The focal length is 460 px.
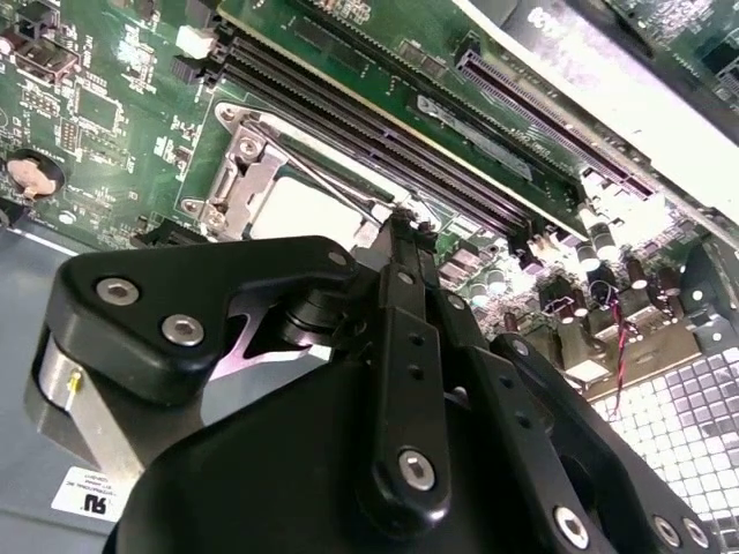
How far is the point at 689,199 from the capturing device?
0.095m

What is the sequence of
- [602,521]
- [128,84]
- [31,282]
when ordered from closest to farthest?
[602,521] < [128,84] < [31,282]

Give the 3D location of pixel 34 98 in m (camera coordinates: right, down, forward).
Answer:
(-0.131, -0.069, 0.178)

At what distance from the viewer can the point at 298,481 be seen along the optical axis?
0.061m

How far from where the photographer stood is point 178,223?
0.220 metres

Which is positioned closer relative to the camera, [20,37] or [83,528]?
[20,37]

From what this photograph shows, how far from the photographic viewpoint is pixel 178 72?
14.3 cm

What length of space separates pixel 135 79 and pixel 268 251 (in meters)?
0.112

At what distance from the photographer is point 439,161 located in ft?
0.561

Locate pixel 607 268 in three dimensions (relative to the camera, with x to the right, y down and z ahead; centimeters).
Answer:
(10.9, -0.3, 20.6)

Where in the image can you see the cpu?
(303,210)

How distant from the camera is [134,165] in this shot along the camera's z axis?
0.197 metres

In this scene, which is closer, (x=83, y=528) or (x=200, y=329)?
(x=200, y=329)

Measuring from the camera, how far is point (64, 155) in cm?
19.7

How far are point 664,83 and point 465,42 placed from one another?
2.95 inches

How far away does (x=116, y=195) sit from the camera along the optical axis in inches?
8.32

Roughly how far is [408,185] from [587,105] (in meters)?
0.107

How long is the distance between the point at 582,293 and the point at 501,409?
0.520 ft

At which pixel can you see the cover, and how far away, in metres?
[248, 173], 0.184 metres
